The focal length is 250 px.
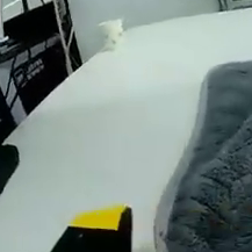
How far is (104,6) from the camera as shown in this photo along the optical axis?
2.461 m

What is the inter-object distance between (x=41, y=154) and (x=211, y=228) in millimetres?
213

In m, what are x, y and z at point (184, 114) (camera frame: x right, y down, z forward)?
(0.063, -0.013, 0.259)

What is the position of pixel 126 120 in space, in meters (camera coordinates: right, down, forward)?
(0.000, -0.007, 0.286)

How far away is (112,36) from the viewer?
68.1 cm

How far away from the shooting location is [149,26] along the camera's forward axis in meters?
1.006

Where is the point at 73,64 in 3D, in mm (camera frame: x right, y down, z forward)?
(-632, -673, 2738)

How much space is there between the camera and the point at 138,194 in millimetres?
179

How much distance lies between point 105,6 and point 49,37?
0.697 m

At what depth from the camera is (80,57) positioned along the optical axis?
2728 mm

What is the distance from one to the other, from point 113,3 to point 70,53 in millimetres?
721

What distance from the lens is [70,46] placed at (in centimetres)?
261.0

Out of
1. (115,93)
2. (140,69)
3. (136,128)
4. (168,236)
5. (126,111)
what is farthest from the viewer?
(140,69)

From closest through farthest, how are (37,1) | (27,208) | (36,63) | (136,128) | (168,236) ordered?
(168,236)
(27,208)
(136,128)
(36,63)
(37,1)

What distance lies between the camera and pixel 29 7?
314.4 centimetres

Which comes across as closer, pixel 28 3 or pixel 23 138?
pixel 23 138

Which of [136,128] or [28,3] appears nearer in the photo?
[136,128]

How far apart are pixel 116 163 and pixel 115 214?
0.366 feet

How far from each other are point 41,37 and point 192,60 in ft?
8.958

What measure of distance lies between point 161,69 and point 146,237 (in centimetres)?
32.6

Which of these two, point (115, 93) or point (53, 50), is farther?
point (53, 50)

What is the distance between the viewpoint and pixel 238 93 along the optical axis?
246 mm

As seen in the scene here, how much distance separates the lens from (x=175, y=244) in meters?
0.123
